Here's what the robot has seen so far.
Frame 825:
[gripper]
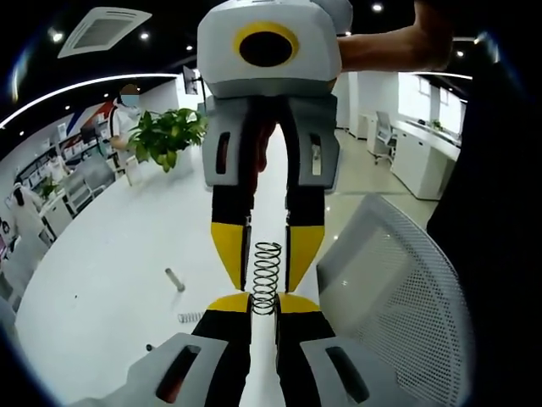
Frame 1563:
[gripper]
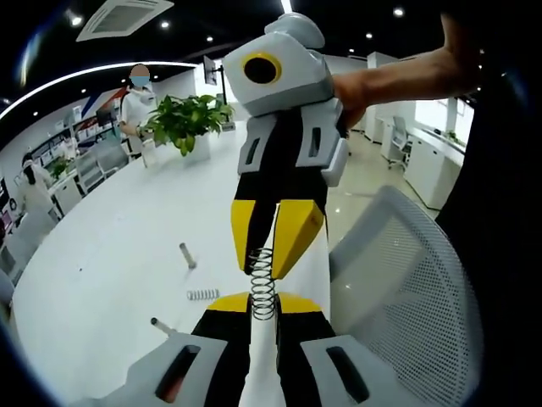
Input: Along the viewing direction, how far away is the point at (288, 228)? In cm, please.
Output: About 9.6 cm
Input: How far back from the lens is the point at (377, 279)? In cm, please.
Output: About 22.5 cm
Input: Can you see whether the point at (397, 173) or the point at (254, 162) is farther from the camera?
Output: The point at (397, 173)
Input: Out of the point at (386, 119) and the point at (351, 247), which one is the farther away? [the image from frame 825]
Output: The point at (386, 119)
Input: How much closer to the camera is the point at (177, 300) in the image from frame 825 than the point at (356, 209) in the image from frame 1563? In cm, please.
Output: 147.6 cm
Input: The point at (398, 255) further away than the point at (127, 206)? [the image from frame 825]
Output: Nope
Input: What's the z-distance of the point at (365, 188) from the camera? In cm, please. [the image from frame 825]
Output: About 204.7 cm
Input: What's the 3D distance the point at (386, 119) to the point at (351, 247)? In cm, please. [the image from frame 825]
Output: About 316.0 cm
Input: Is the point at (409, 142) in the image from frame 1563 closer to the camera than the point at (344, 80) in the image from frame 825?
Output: Yep
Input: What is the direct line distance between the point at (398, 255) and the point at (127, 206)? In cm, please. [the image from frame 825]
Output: About 84.5 cm
